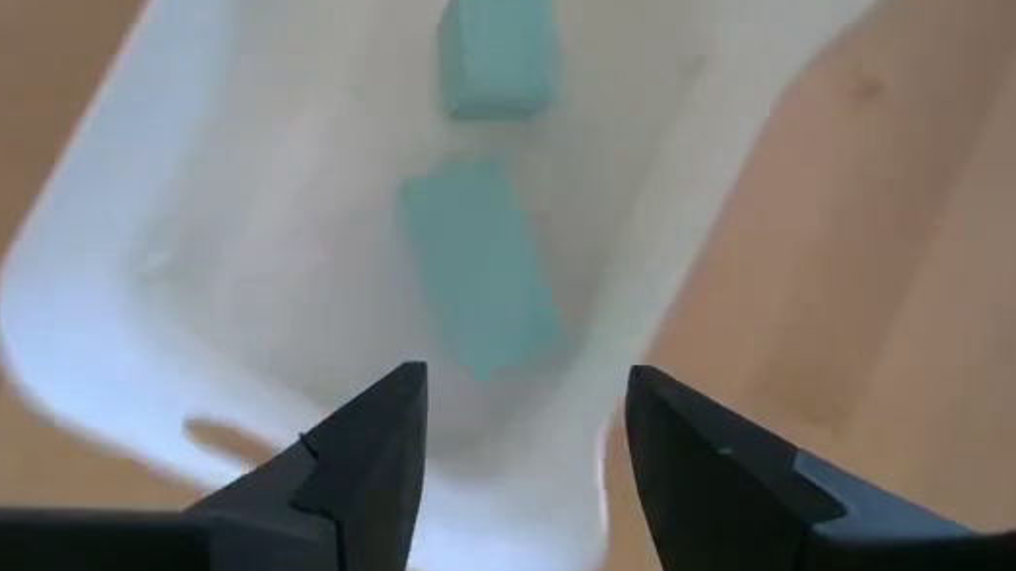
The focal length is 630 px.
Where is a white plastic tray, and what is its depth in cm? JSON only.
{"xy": [210, 300], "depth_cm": 20.3}
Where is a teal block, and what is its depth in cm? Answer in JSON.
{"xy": [500, 57], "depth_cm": 19.3}
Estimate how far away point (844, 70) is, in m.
0.256
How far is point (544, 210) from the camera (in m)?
0.225
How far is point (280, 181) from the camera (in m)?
0.206
